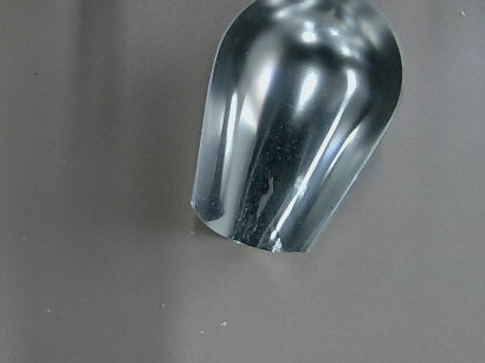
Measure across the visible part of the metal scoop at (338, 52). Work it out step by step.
Real size ≈ 9.3 cm
Edges: (229, 28), (401, 66)
Size in pixels = √((401 - 229)² + (66 - 28)²) = 176 px
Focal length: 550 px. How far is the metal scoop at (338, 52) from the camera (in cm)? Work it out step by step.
Depth = focal length × real size / size in pixels = 550 × 9.3 / 176 = 29.1 cm
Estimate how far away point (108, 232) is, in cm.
31.8
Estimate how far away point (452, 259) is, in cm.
31.1
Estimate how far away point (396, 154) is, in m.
0.315
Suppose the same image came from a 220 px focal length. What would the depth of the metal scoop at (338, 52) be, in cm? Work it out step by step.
Depth = focal length × real size / size in pixels = 220 × 9.3 / 176 = 11.6 cm
